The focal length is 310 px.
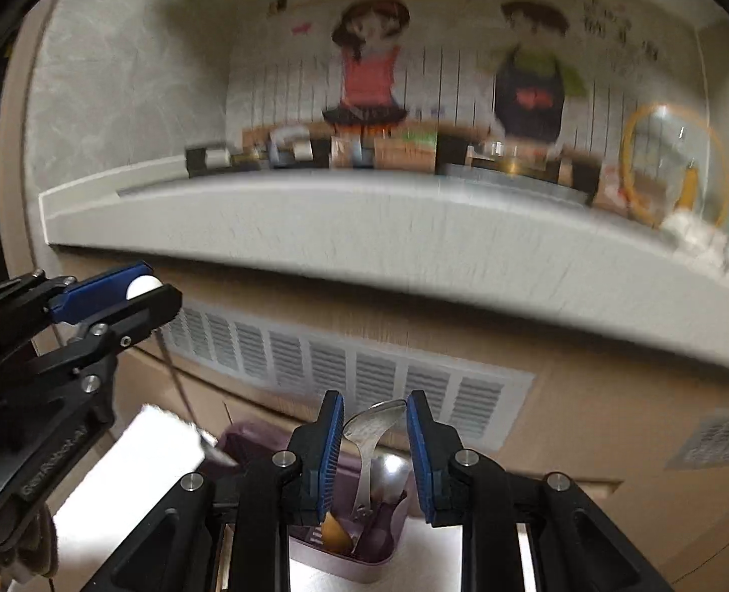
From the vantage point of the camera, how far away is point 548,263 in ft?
0.417

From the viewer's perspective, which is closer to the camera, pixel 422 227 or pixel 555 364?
pixel 422 227

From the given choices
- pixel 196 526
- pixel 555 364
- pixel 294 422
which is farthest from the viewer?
pixel 294 422

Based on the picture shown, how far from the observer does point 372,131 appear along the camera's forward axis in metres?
0.677

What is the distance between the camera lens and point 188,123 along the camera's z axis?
25.83 inches

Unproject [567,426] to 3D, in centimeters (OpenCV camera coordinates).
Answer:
(15.3, 9.6, 18.1)

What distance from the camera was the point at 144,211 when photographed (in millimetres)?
208

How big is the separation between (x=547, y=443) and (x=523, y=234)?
0.174 m

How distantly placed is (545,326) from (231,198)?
206 millimetres

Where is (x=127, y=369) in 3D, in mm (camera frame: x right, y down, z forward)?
(-417, 118, 414)

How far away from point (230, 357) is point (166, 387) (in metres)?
0.200

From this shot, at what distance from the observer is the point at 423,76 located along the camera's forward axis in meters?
0.578

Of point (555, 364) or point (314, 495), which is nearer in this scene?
point (314, 495)

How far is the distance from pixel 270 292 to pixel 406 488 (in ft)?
0.654

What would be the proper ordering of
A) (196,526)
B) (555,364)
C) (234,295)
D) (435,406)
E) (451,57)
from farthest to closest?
(451,57) → (234,295) → (435,406) → (555,364) → (196,526)

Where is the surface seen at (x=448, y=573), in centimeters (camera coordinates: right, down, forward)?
(8.4, 28.3, 21.3)

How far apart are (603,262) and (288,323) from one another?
0.209 metres

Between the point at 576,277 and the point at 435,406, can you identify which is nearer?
the point at 576,277

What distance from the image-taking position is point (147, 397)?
1.378ft

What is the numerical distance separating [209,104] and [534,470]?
1.059m

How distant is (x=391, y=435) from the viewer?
0.792 ft

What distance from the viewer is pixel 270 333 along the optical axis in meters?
0.240

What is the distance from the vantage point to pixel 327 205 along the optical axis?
155 mm
